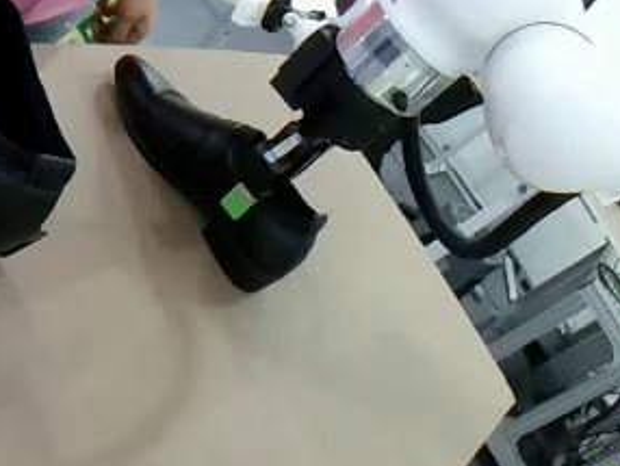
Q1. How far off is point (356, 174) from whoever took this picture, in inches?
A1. 42.9

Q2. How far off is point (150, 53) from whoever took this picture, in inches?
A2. 34.3

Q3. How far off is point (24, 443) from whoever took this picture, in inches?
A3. 18.7

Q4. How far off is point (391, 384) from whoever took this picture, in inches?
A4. 33.3

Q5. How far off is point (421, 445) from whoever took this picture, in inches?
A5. 32.6

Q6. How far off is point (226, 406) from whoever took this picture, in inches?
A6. 25.2

